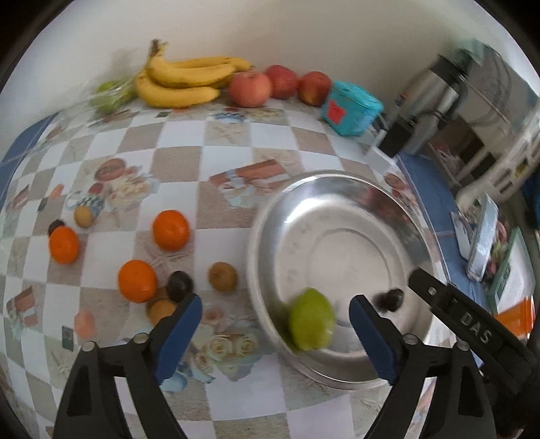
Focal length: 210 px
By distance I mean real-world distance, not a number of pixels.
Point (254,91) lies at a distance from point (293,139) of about 0.108 m.
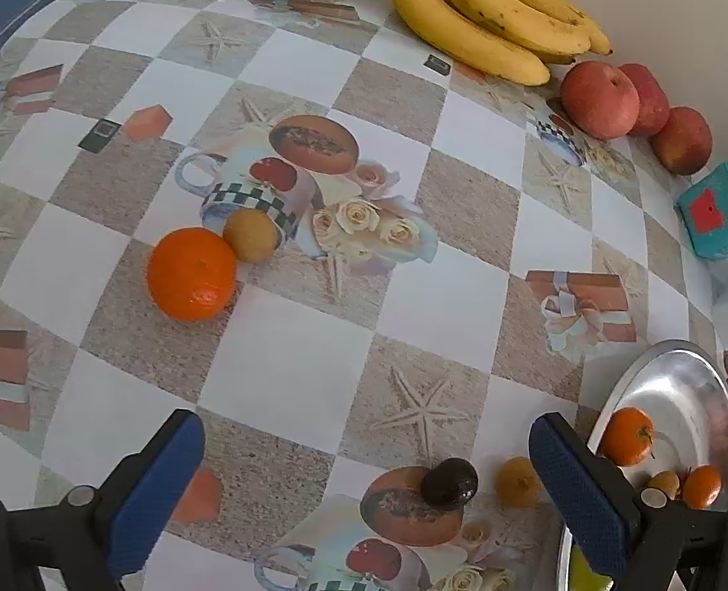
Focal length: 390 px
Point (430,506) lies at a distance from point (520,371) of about 0.087 m.
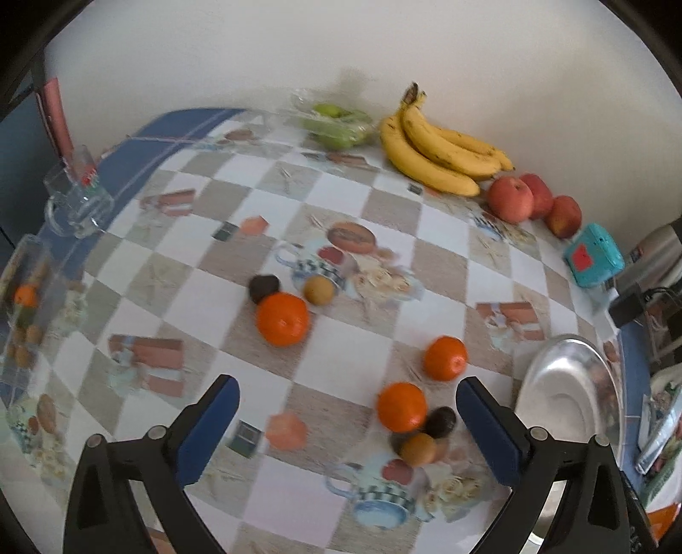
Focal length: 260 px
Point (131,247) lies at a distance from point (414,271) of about 0.322 m.
